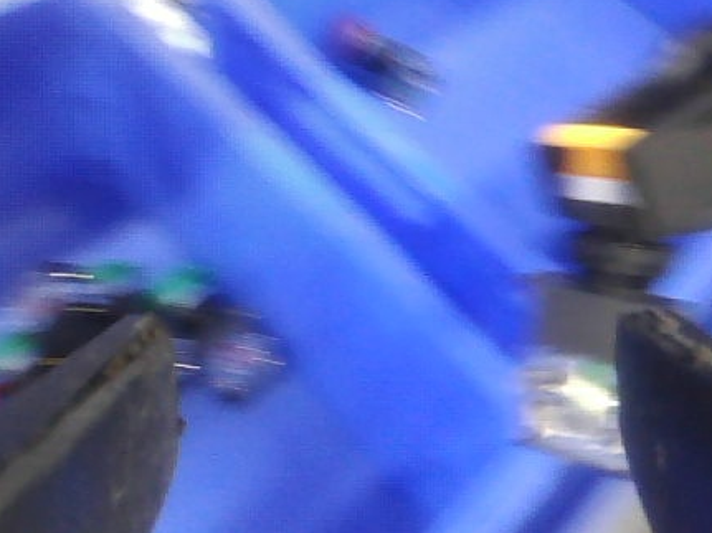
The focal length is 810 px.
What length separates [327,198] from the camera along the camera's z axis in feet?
1.171

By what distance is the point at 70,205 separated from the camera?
51.5cm

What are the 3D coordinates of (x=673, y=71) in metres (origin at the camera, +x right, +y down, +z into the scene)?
(0.086, -0.053, 0.214)

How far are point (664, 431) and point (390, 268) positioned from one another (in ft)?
0.803

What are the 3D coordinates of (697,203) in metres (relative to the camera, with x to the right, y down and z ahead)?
(0.073, -0.013, 0.170)

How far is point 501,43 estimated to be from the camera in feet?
2.172

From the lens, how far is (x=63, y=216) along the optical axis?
0.512m

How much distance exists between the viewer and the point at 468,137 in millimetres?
605

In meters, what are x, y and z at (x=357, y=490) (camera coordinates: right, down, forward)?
(0.001, 0.120, 0.455)

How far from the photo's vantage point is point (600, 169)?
0.186m

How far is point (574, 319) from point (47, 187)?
39.5 centimetres

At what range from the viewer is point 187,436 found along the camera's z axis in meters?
0.457

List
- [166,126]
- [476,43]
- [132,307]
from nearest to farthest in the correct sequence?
1. [166,126]
2. [132,307]
3. [476,43]

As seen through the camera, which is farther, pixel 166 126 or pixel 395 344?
pixel 166 126

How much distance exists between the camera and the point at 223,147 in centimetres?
38.3

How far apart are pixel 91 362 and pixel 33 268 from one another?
0.431 meters

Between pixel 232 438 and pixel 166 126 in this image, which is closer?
pixel 166 126

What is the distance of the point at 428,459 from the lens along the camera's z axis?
1.329ft

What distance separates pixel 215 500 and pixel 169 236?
0.520ft

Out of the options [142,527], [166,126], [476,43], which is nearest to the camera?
[142,527]

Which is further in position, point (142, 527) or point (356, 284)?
point (356, 284)

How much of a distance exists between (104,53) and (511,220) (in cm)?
29.7

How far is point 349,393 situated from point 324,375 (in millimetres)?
18
